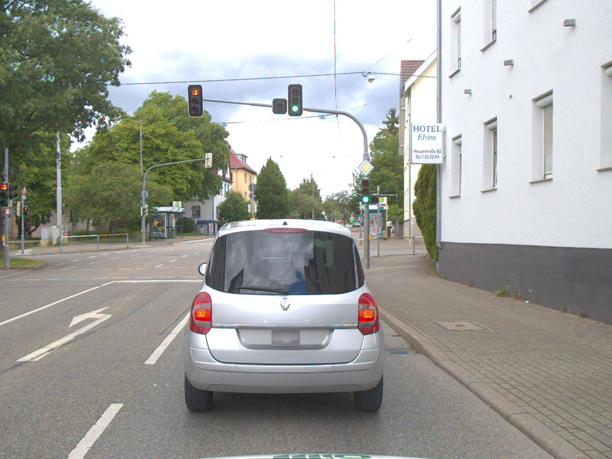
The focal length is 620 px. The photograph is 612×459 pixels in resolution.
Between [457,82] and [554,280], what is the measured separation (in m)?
6.62

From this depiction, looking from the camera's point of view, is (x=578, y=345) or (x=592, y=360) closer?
(x=592, y=360)

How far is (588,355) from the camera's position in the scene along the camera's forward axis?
22.9ft

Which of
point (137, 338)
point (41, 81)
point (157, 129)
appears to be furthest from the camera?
point (157, 129)

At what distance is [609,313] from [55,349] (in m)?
7.51

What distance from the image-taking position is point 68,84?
24.9 m

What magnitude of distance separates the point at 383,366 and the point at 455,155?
464 inches

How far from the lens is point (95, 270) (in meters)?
22.5

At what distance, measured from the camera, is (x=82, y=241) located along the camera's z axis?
49.2m

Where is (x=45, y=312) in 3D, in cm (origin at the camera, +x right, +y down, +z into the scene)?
(-478, 145, 1122)

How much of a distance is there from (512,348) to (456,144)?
914 cm

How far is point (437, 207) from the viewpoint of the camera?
16985 millimetres

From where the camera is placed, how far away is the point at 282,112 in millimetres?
21270

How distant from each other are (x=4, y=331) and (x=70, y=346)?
2075mm

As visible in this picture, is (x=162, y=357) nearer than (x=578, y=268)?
Yes

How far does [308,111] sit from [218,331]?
17.3 meters

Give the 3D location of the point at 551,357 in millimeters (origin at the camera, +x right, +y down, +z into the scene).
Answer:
(2728, 1358, 6956)

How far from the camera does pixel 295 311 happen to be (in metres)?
4.71

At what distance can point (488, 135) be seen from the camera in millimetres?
13570

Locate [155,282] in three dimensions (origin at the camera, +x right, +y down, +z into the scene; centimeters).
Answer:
(-411, 138, 1671)

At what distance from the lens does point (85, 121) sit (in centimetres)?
2721

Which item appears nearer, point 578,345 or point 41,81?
point 578,345

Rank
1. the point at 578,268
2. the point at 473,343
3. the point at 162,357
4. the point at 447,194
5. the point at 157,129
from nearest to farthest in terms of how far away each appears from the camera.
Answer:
the point at 162,357 < the point at 473,343 < the point at 578,268 < the point at 447,194 < the point at 157,129
